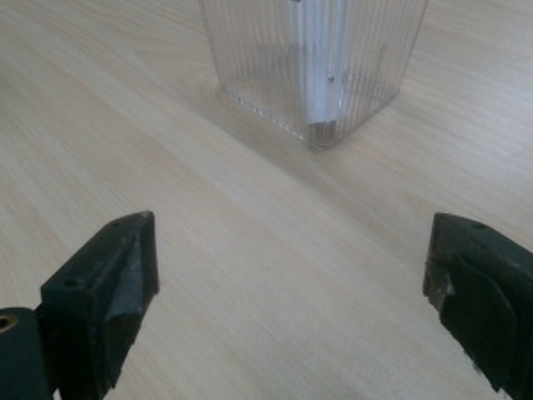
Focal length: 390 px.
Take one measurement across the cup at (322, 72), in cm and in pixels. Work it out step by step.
Real size: about 11.8 cm
Edges: (217, 72), (404, 72)
Size in the image = 404 - 217 = 187 px
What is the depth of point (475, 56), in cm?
27.7
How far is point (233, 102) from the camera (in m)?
0.267
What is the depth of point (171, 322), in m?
0.176
